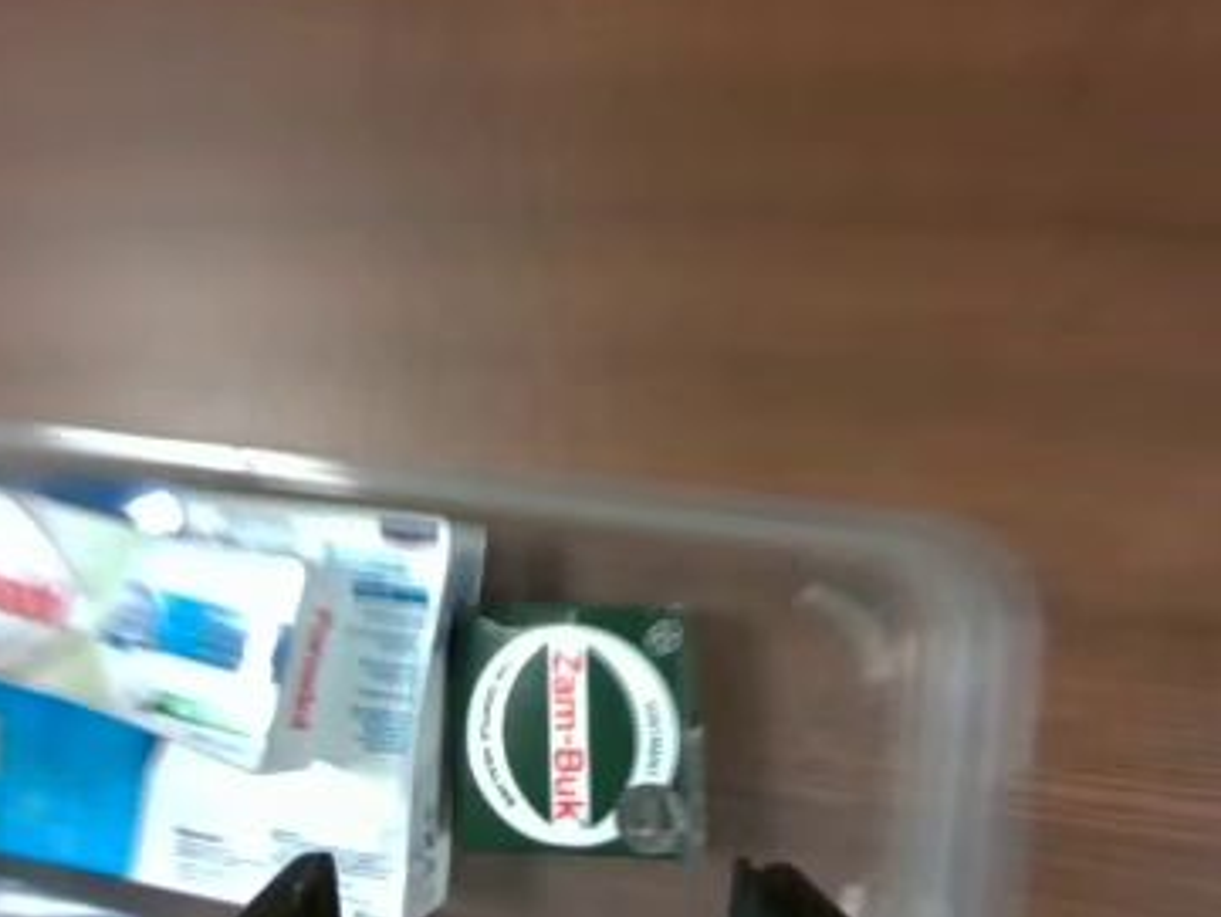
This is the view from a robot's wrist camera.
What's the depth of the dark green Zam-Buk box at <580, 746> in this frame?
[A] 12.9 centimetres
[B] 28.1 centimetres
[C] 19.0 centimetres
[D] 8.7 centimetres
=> B
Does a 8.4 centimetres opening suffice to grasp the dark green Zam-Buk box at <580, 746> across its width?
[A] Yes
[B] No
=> A
